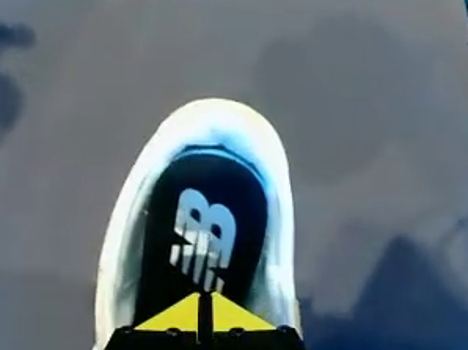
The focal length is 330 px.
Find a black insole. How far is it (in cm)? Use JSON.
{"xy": [208, 211], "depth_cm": 15.1}
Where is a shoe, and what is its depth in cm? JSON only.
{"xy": [211, 168], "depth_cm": 14.3}
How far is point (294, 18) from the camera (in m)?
0.266
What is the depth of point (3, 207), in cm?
22.2
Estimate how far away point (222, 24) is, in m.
0.260
